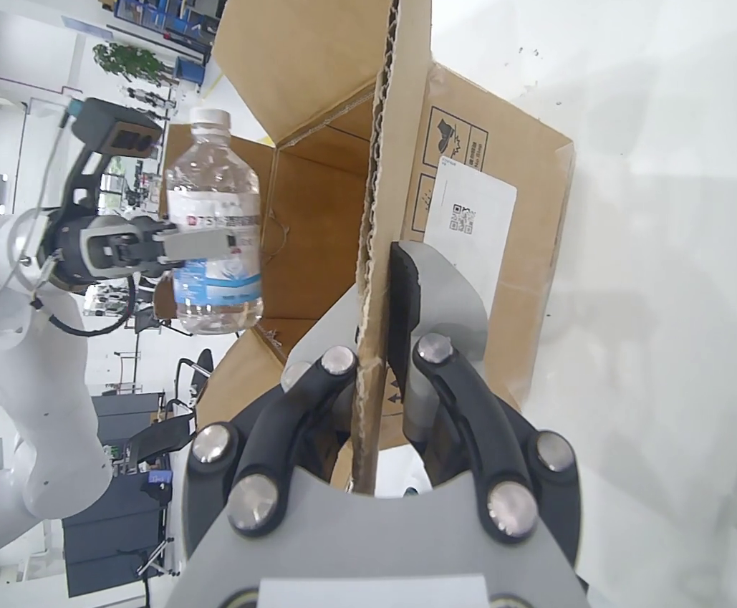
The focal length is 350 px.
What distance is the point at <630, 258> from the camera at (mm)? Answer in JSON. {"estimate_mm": 235}
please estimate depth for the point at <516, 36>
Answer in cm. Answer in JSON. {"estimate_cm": 31.1}
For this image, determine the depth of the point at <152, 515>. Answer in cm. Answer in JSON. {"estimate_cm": 504.7}
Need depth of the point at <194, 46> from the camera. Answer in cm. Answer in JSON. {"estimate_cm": 467.6}
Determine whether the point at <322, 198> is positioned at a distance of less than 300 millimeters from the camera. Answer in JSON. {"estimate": false}
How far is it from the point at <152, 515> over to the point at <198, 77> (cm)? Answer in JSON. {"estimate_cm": 660.7}
